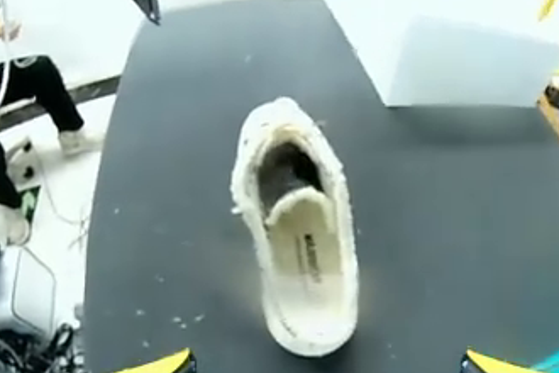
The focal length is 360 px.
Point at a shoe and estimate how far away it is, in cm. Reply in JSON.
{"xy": [295, 231], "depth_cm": 32.0}
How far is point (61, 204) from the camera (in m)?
1.143
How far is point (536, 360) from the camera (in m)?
0.305
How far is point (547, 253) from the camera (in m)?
0.376
